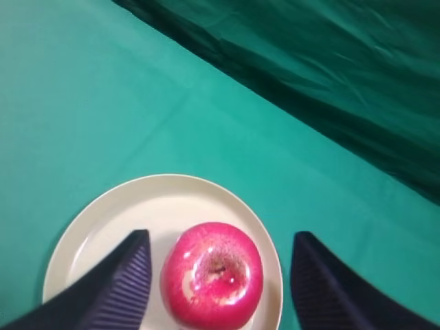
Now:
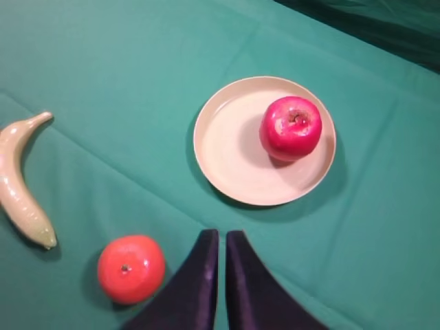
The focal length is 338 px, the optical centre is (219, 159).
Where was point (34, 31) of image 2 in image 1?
out of view
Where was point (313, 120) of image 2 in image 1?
[248, 276]
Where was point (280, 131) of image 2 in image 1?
[190, 294]
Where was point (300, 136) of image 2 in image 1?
[224, 305]
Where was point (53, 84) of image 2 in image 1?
out of view
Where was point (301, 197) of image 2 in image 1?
out of view
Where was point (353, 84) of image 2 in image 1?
[310, 197]
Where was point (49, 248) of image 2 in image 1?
out of view
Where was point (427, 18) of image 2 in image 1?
[411, 121]
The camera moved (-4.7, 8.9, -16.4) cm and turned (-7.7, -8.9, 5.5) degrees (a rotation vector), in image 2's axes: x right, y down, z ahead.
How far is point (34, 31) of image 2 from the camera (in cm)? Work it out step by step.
In image 1: out of view, so can't triangulate
Depth by eye ≈ 56.3 cm
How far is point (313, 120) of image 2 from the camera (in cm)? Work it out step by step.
In image 1: (248, 276)
Lens distortion: small
Without the rotation = (248, 276) rotated by (7.7, 8.9, -5.5) degrees = (309, 224)
Parallax in y = 224 - 120 = 104 px
Pixels from centre = 224 - 159 = 65 px
Depth = (focal length × move down - pixels from centre × move ahead) / parallax = (338 × 8.9 - 65 × (-16.4)) / 104 = (3008.2 - (-1066)) / 104 = 4074.2 / 104 = 39.2 cm
